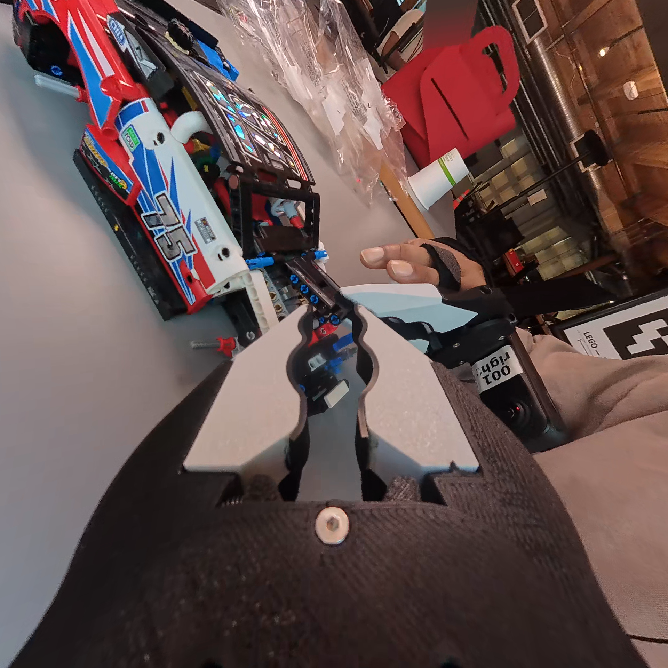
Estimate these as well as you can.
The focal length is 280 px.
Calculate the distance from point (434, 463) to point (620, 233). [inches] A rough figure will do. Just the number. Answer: 275
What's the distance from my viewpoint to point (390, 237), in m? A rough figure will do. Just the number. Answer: 0.49
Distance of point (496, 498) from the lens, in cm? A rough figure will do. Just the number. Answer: 6
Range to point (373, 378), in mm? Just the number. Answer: 90
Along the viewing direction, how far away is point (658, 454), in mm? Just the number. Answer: 225
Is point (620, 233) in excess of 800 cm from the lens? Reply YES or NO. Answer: NO
